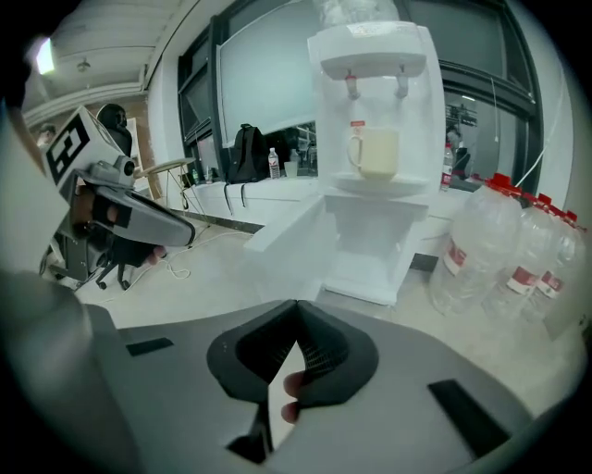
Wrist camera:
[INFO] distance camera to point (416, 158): 24.3 centimeters
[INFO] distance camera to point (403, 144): 24.5 centimeters
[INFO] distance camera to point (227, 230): 120.8 centimeters
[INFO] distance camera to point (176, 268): 75.4 centimeters
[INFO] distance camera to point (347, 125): 28.5 centimeters
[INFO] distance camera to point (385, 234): 39.3 centimeters
